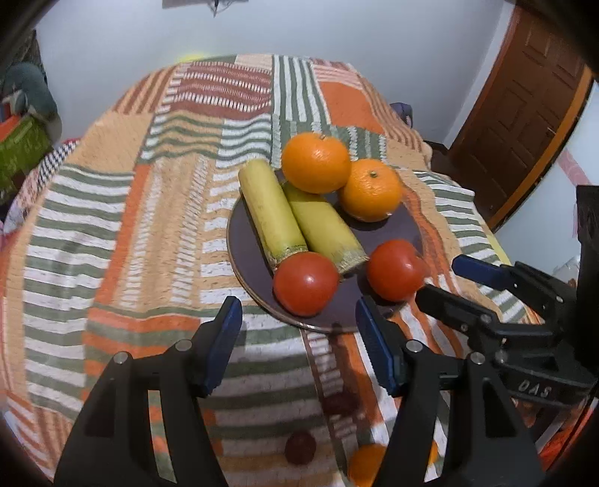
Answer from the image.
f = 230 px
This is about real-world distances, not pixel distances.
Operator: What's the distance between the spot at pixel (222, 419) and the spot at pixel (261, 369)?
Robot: ~2 in.
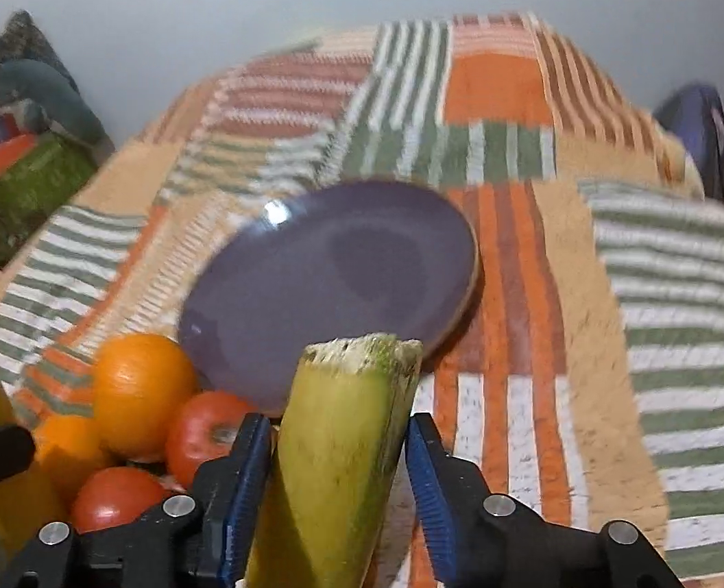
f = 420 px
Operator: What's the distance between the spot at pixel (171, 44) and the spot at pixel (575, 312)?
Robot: ~58 in.
